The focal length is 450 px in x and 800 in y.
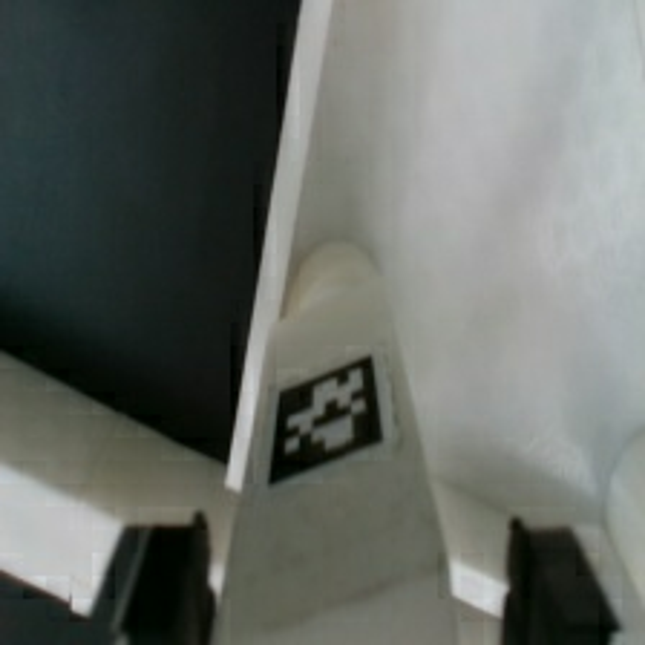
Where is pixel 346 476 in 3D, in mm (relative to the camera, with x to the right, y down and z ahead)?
(3, 14, 71)

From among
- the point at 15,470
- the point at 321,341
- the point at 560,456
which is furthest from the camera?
the point at 560,456

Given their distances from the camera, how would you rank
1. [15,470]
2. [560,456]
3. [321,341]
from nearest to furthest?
[321,341] < [15,470] < [560,456]

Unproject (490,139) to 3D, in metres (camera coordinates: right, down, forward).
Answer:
(0.048, -0.030, 0.134)

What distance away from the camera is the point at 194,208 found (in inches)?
5.56

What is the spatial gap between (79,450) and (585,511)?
0.169 metres

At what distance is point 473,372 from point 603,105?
0.190ft

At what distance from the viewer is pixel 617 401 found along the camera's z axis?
0.151 metres

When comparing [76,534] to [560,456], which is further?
[560,456]

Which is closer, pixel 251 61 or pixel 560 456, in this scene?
pixel 251 61

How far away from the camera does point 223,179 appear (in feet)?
0.457

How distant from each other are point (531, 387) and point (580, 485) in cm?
2.9

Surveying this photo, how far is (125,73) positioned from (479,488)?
136 millimetres

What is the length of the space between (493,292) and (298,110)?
74 millimetres

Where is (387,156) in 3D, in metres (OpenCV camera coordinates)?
(0.018, -0.027, 0.136)

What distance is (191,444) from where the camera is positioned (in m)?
0.158

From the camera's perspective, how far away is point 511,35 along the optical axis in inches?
5.07

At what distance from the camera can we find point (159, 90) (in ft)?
0.440

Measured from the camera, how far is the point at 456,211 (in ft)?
0.455

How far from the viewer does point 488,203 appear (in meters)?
0.138

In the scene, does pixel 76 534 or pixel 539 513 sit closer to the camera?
pixel 76 534

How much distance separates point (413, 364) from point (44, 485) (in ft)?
0.367

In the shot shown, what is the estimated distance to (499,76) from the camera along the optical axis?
5.15 inches
